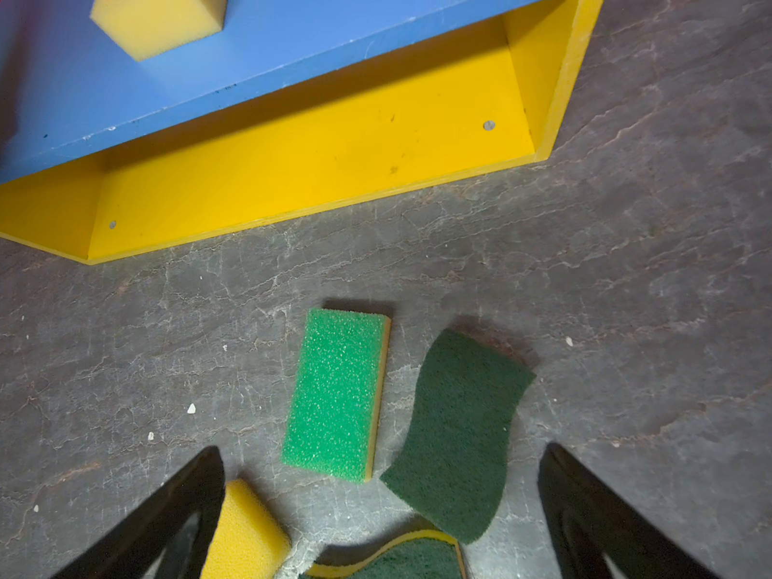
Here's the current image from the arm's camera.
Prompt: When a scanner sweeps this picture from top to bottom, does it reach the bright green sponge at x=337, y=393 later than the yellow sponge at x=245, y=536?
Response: no

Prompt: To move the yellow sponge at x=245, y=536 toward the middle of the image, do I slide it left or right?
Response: right

